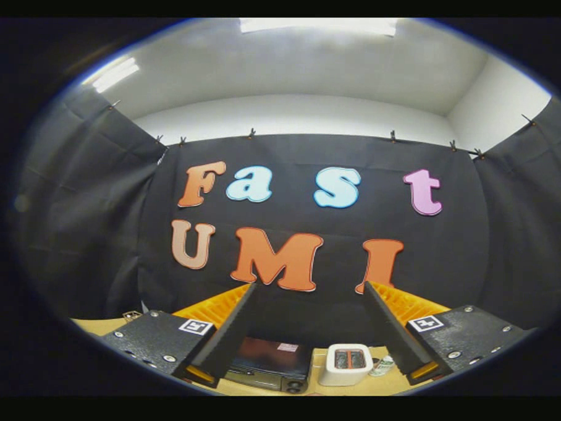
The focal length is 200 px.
Question: Please tell me the depth of pixel (340, 338) as seen from the camera.
Answer: 24.6 inches

Question: Does pixel (375, 226) fall at a range of less than 20 inches from the camera? (Y/N)
Answer: N

Question: Which of pixel (419, 333) and pixel (293, 312) is at the front, depth-wise?
Answer: Pixel (419, 333)

Question: What is the depth value of pixel (190, 340)?
Answer: 2.4 inches

Question: How far apart are pixel (293, 312) and pixel (400, 233) in real space, point to point?
Answer: 22.3 inches

Question: Which sits closer to the camera, pixel (400, 233) or pixel (381, 312), in this frame?
Answer: Pixel (381, 312)

